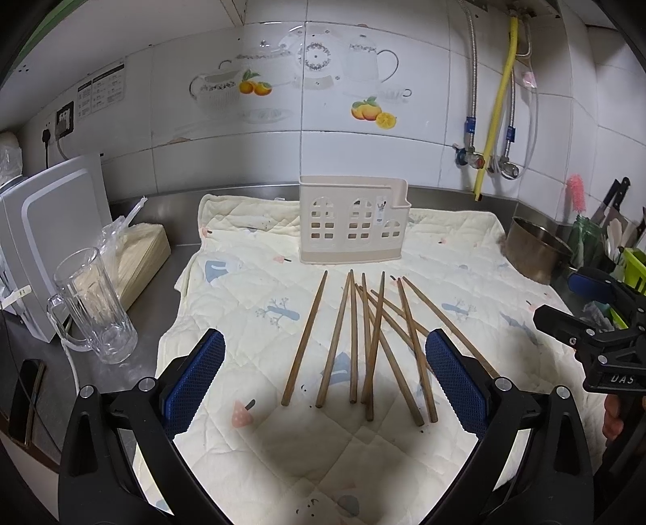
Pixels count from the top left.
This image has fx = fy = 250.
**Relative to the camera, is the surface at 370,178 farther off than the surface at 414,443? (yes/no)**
yes

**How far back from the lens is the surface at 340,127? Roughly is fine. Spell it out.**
four hundred fifty millimetres

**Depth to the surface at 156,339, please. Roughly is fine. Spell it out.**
two hundred sixty-seven millimetres

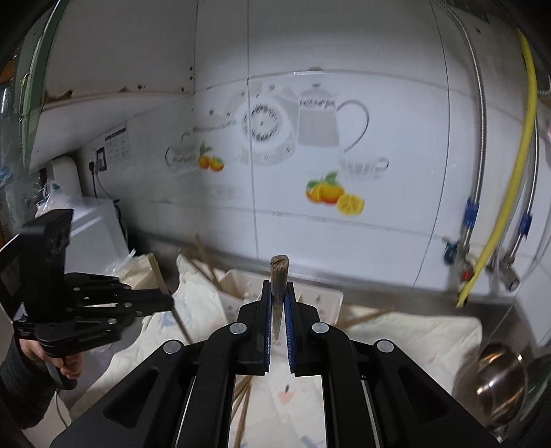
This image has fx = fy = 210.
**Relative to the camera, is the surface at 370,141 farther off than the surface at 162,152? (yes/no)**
no

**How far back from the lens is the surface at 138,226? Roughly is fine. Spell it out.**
six hundred millimetres

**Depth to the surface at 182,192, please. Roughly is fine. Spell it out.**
four hundred fifty-four millimetres

